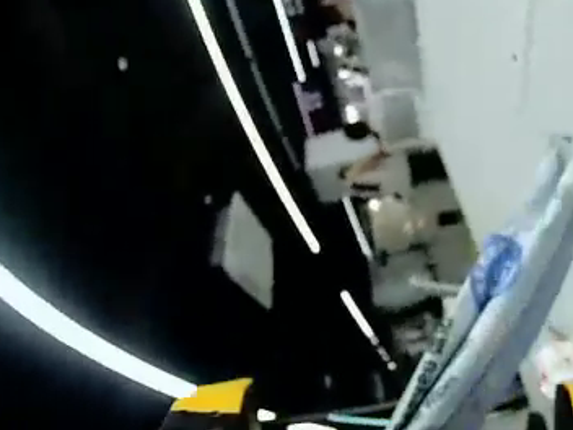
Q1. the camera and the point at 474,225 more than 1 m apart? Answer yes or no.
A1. No

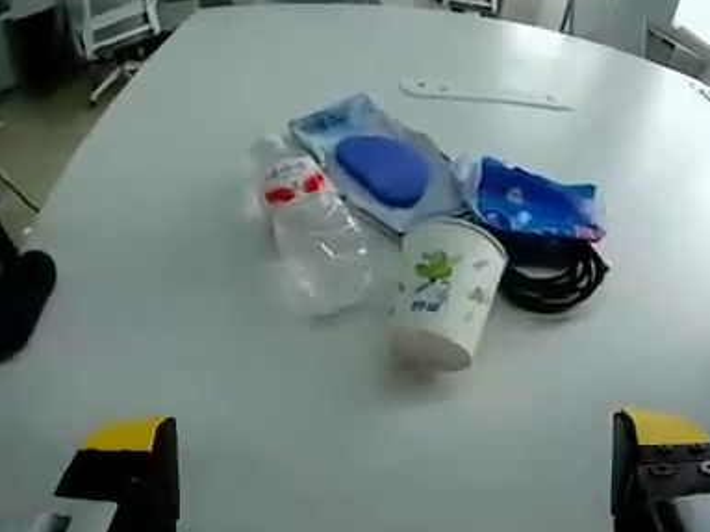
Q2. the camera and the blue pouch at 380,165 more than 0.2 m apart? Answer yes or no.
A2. Yes

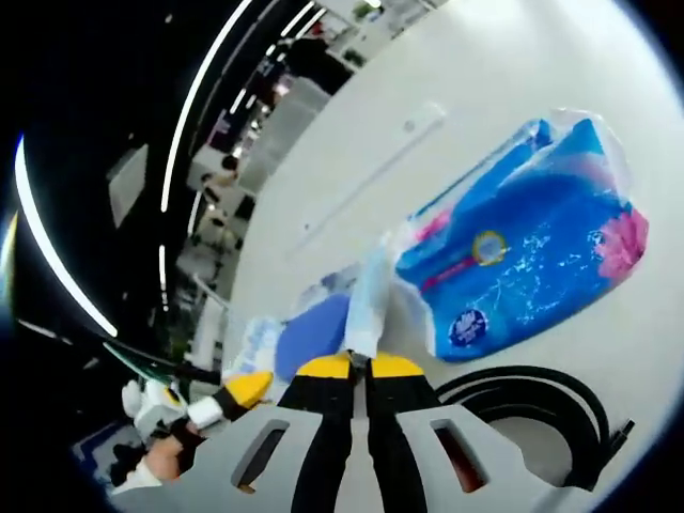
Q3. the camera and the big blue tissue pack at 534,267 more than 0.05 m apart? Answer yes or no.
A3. Yes

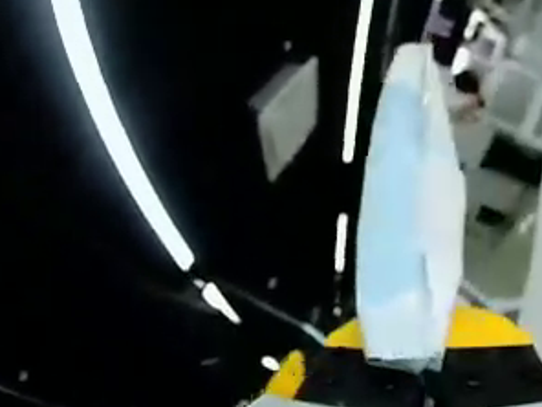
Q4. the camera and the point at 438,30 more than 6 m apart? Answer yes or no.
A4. No

